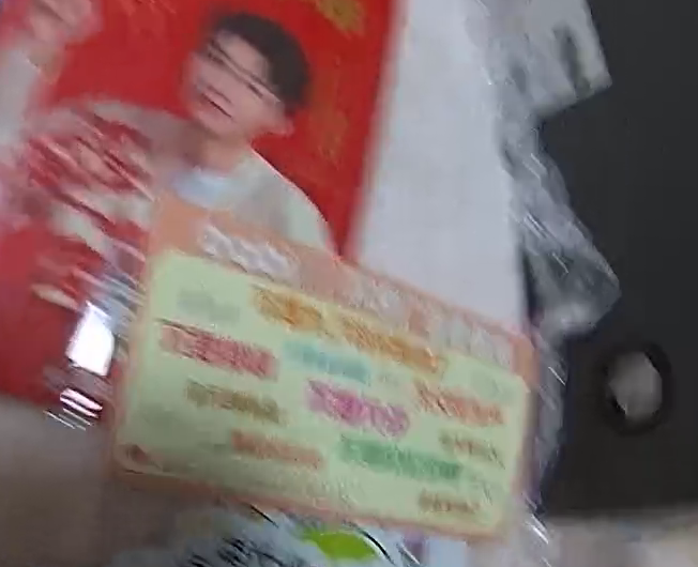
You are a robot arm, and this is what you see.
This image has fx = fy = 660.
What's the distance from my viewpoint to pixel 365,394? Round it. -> Approx. 17 cm
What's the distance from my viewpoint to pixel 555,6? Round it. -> Approx. 20 cm
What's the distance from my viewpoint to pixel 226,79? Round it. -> Approx. 17 cm
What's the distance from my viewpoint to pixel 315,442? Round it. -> Approx. 16 cm
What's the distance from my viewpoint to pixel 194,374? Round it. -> Approx. 15 cm
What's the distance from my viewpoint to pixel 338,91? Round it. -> Approx. 19 cm
